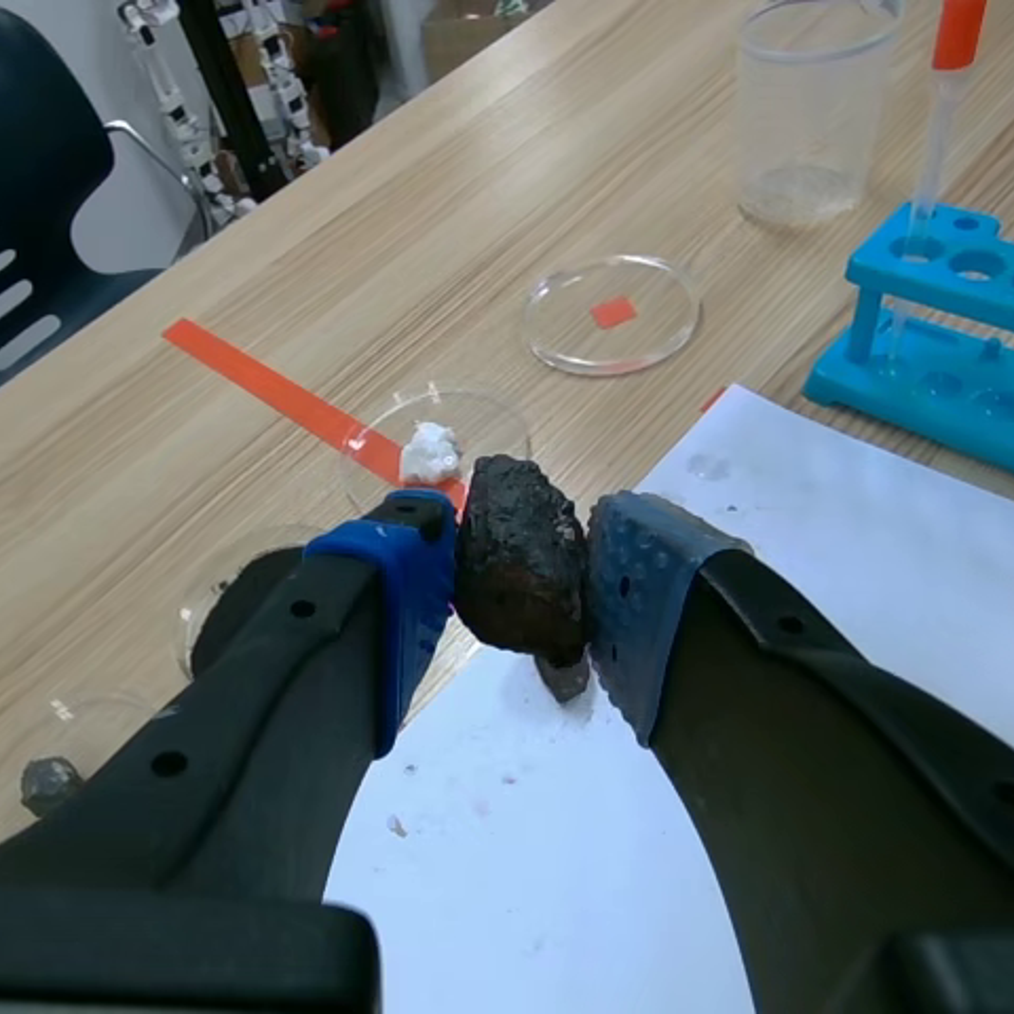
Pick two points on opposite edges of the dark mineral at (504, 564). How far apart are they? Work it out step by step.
Physical size ≈ 2.0 cm
Opposite edges: (457, 564), (586, 564)
Size in the image = 586 - 457 = 129 px
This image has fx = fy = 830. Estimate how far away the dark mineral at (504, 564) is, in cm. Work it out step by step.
Distance = focal length × physical size / size in the image = 830 × 2.0 / 129 = 12.9 cm
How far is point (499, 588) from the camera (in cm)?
13.1
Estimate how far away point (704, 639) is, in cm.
10.6
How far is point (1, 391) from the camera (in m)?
0.53
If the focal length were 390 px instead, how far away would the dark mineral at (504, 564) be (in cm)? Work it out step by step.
Distance = focal length × physical size / size in the image = 390 × 2.0 / 129 = 6.0 cm
